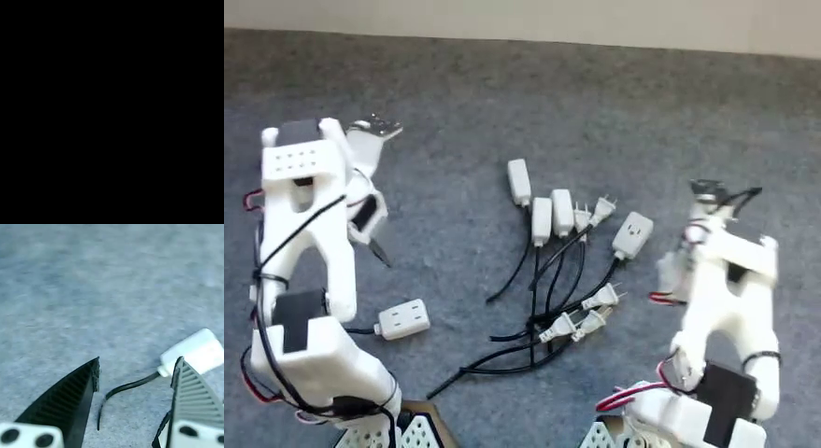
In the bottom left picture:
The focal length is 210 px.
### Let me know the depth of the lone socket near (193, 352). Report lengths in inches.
7.2 inches

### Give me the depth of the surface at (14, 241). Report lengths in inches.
5.4 inches

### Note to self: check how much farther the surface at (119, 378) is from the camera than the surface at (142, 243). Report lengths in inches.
2.9 inches

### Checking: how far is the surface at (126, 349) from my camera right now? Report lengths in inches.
7.7 inches

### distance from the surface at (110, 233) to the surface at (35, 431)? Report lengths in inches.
4.8 inches

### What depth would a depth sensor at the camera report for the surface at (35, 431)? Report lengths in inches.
2.9 inches

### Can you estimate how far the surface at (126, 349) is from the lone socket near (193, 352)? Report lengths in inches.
2.3 inches

